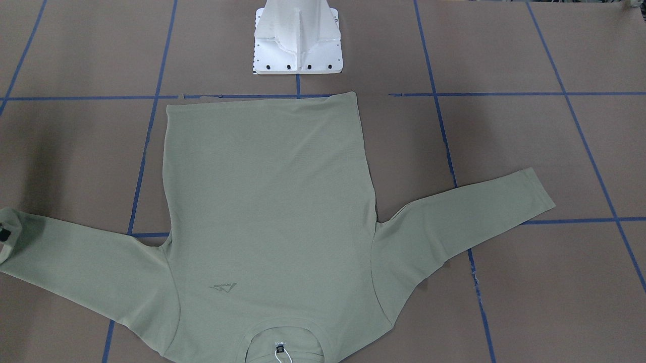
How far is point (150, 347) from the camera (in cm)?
71.1
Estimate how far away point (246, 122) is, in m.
0.952
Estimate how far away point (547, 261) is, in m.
0.825
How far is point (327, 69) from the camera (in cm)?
103.0
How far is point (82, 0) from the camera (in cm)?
111.7
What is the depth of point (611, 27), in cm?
118.3
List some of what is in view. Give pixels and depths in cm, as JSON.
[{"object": "olive green long-sleeve shirt", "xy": [276, 240], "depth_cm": 81.4}]
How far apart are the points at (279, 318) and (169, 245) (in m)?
0.300
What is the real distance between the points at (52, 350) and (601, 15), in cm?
182.9
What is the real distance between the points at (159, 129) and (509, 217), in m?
0.932
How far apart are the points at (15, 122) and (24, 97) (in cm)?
8.4
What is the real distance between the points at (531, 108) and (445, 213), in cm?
44.6
